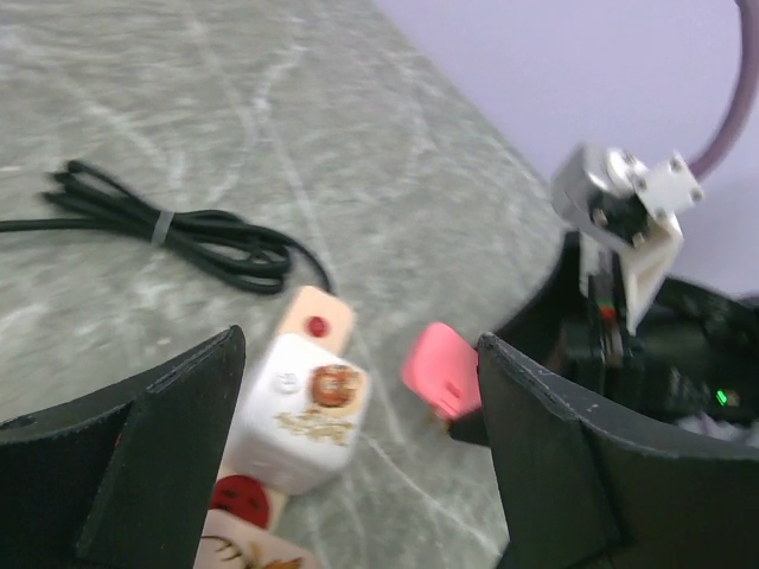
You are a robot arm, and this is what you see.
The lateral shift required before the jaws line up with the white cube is 3 centimetres left.
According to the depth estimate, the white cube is 22 centimetres from the camera.
